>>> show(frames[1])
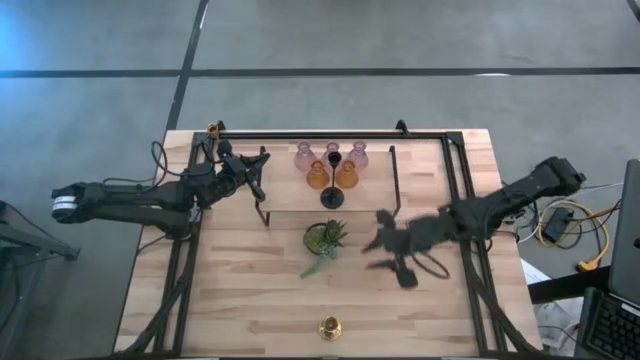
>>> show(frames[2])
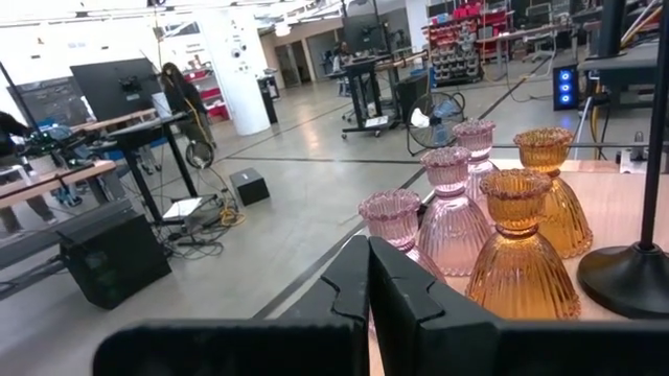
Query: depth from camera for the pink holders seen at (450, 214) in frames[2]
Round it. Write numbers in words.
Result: twenty-seven centimetres
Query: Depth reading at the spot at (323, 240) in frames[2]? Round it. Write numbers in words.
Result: two hundred twenty-seven centimetres
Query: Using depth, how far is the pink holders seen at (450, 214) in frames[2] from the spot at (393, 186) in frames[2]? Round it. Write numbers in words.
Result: two hundred fifty centimetres
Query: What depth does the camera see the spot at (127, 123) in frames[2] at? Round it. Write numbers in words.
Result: two hundred eighty-two centimetres
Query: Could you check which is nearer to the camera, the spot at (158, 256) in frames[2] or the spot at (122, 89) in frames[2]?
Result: the spot at (158, 256) in frames[2]
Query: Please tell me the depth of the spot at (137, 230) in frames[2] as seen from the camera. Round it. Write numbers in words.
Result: two hundred eighteen centimetres
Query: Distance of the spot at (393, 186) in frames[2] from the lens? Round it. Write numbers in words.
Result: two hundred seventy-four centimetres
